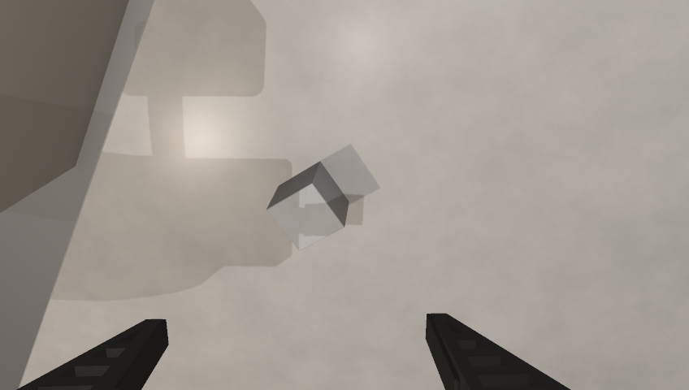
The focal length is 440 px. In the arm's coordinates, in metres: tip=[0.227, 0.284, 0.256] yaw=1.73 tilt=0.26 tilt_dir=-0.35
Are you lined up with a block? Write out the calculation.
Block: at (309, 206)
Spot straight below the gripper: (352, 116)
Gap right in the picture ≈ -0.028 m
Gap up in the picture ≈ -0.057 m
Picture right, in the arm's axes = (cos(yaw), sin(yaw)) = (cos(1.73), sin(1.73)) = (-0.159, 0.987)
Picture up, in the arm's axes = (-sin(yaw), cos(yaw)) = (-0.987, -0.159)
Move = gap right × picture right + gap up × picture up = -0.028 × (-0.159, 0.987) + (-0.057) × (-0.987, -0.159) = (0.061, -0.019) m
Target = tip + move = (0.227, 0.284) + (0.061, -0.019) = (0.288, 0.265) m
Distance to move = √(0.061² + (-0.019)²) = 0.064 m
Lined up (within 0.02 m)? 0.064 ≥ 0.02, so no
